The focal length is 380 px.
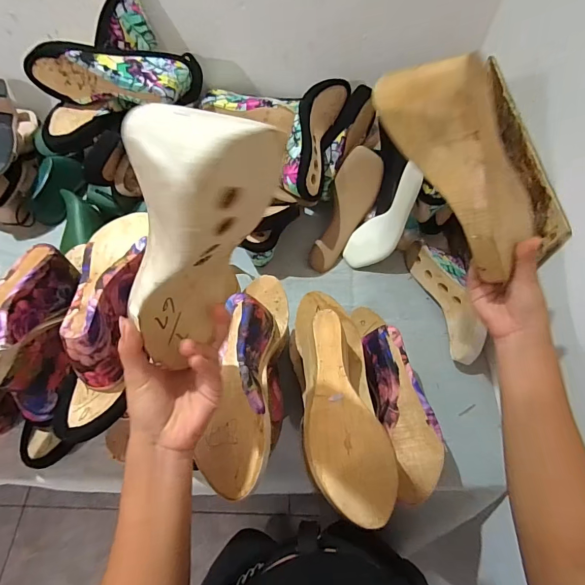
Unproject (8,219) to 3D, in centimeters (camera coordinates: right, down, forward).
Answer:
(-57.4, -14.9, 77.7)

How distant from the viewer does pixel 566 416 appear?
356mm

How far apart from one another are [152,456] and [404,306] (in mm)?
508

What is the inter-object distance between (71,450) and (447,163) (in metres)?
0.609

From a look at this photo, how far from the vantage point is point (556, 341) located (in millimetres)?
478

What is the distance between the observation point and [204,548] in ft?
3.440

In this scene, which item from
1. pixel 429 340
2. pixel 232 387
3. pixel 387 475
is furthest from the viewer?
pixel 429 340

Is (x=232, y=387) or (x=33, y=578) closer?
(x=232, y=387)

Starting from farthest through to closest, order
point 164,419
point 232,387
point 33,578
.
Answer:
point 33,578, point 232,387, point 164,419

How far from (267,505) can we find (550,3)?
52.06 inches

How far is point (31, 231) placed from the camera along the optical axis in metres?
0.817

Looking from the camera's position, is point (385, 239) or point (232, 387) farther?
point (385, 239)

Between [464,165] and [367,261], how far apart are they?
1.241 feet

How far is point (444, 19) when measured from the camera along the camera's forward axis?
26.54 inches

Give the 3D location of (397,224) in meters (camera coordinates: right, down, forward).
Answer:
(0.181, -0.116, 0.658)

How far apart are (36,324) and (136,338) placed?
0.264 metres

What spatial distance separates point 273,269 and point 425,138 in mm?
438

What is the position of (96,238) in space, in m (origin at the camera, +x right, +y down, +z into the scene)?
(-0.255, -0.070, 0.498)

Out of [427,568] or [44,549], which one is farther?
[44,549]

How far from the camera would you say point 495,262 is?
1.192 feet

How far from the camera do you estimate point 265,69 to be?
74.3cm

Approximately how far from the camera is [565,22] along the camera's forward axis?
20.86 inches

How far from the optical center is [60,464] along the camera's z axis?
54.7 cm
